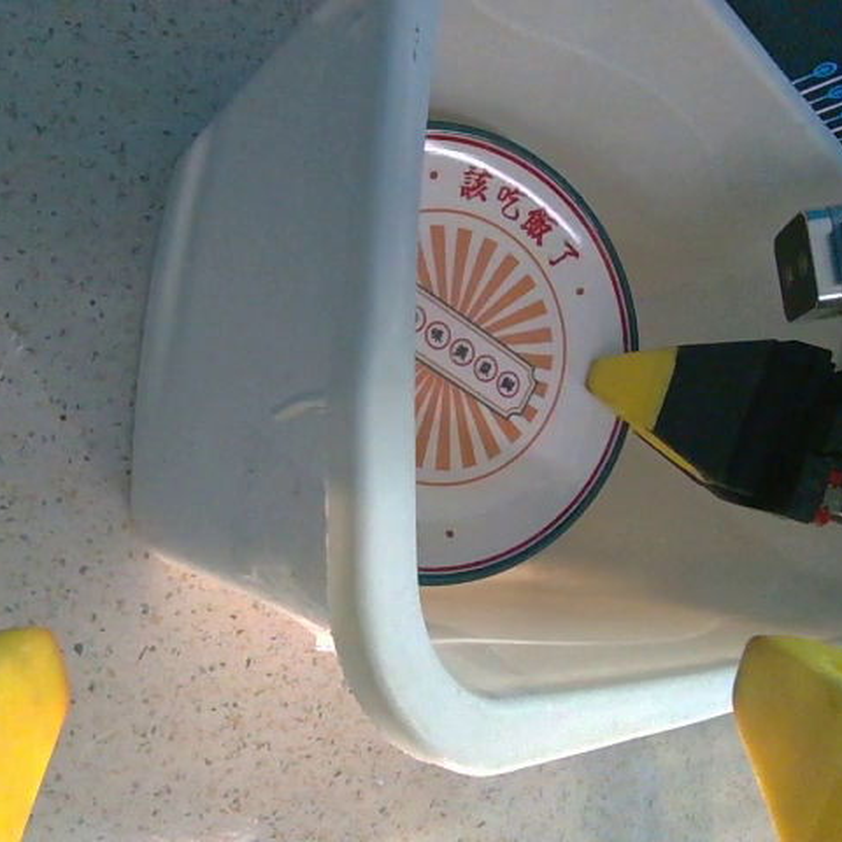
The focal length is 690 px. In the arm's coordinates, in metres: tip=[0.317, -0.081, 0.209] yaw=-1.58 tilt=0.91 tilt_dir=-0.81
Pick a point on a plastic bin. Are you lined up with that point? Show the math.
Plastic bin: at (607, 106)
Going straight down, the gripper lands at: (21, 561)
Offset right in the image ≈ 0.174 m
Offset up in the image ≈ 0.182 m
Image right, in the arm's axes = (cos(yaw), sin(yaw)) = (cos(-1.58), sin(-1.58)) = (-0.009, -1.000)
Image up, in the arm's axes = (-sin(yaw), cos(yaw)) = (1.000, -0.009)
Move = offset right × image right + offset up × image up = 0.174 × (-0.009, -1.000) + 0.182 × (1.000, -0.009) = (0.180, -0.176) m
Target = tip + move = (0.317, -0.081) + (0.180, -0.176) = (0.497, -0.257) m
Distance to move = √(0.180² + (-0.176)²) = 0.252 m
Lined up (within 0.02 m)? 0.252 ≥ 0.02, so no
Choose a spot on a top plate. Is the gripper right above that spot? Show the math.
Top plate: at (521, 302)
Going straight down, the gripper lands at: (21, 561)
Offset right in the image ≈ 0.165 m
Offset up in the image ≈ 0.106 m
Image right, in the arm's axes = (cos(yaw), sin(yaw)) = (cos(-1.58), sin(-1.58)) = (-0.009, -1.000)
Image up, in the arm's axes = (-sin(yaw), cos(yaw)) = (1.000, -0.009)
Move = offset right × image right + offset up × image up = 0.165 × (-0.009, -1.000) + 0.106 × (1.000, -0.009) = (0.105, -0.166) m
Target = tip + move = (0.317, -0.081) + (0.105, -0.166) = (0.422, -0.247) m
Distance to move = √(0.105² + (-0.166)²) = 0.196 m
Lined up (within 0.02 m)? 0.196 ≥ 0.02, so no
